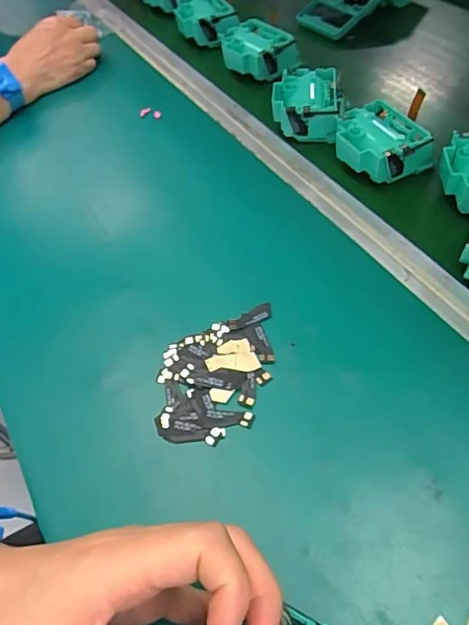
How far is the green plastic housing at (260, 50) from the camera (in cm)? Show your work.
Edges: (221, 50), (297, 50)
Physical size ~ 9.2 cm
Size in the image = 297 - 221 = 76 px
Focal length ~ 470 px
Distance = focal length * physical size / size in the image = 470 * 9.2 / 76 = 56.9 cm
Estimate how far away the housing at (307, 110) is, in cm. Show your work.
Edges: (307, 68), (307, 142)
Physical size ~ 7.8 cm
Size in the image = 142 - 68 = 74 px
Distance = focal length * physical size / size in the image = 470 * 7.8 / 74 = 49.5 cm
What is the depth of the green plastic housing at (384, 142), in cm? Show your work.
Edges: (335, 142), (433, 142)
Physical size ~ 9.3 cm
Size in the image = 433 - 335 = 98 px
Distance = focal length * physical size / size in the image = 470 * 9.3 / 98 = 44.6 cm
